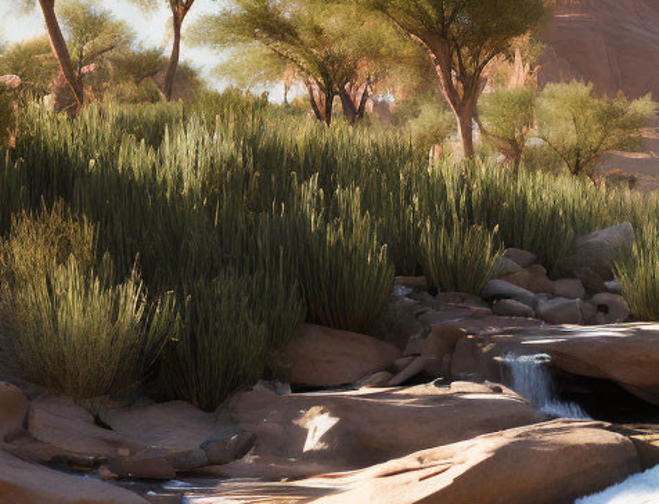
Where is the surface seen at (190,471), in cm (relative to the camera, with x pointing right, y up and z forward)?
(-94, -149, 809)

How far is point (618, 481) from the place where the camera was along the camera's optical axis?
7019 millimetres

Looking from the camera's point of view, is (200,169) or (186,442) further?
(200,169)

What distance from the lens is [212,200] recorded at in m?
12.9

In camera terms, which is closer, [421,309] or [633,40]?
[421,309]

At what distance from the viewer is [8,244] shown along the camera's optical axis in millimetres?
10185

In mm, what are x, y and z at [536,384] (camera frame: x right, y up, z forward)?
(1821, -1162, 10265)

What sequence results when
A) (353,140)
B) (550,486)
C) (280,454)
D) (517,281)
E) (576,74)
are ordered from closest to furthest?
(550,486) → (280,454) → (517,281) → (353,140) → (576,74)

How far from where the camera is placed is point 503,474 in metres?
6.51

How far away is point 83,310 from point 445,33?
76.8ft

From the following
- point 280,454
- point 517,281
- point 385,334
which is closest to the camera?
point 280,454

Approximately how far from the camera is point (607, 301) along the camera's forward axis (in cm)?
1326

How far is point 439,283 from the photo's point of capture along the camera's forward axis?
506 inches

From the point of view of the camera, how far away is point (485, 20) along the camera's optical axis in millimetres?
30843

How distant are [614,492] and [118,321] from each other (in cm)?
407

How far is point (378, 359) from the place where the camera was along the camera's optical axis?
34.9ft

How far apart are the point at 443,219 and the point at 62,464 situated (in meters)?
6.97

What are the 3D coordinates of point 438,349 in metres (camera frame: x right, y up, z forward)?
(0.98, -0.88, 10.64)

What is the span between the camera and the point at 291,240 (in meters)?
11.5

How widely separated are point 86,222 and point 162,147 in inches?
156

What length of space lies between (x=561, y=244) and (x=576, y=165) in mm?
22377

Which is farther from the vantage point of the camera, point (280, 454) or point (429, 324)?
point (429, 324)

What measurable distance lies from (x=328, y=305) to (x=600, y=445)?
14.7ft
